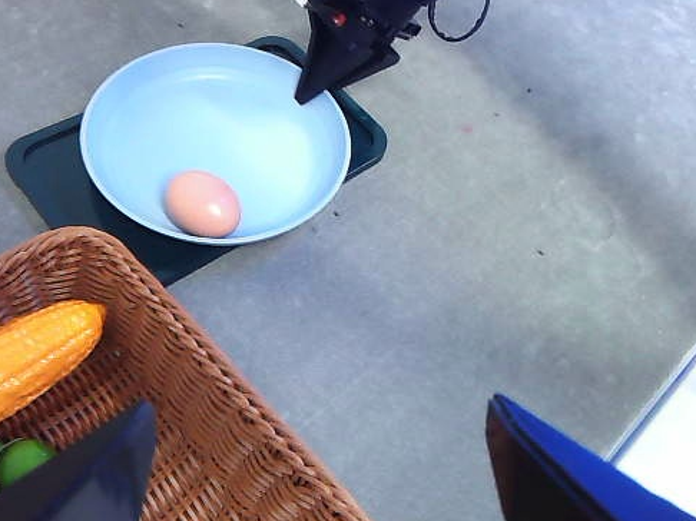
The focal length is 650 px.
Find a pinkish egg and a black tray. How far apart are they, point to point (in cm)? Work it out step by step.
Pinkish egg: at (202, 205), depth ≈ 45.1 cm
Black tray: at (46, 166), depth ≈ 49.1 cm
Gap in the image plane ≈ 12.9 cm
Depth gap = 49.1 - 45.1 = 4.0 cm
Distance = sqrt(gap in the image plane^2 + depth gap^2) = sqrt(12.9^2 + 4.0^2) = 13.5 cm
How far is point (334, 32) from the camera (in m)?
0.504
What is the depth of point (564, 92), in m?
0.637
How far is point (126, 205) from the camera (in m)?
0.466
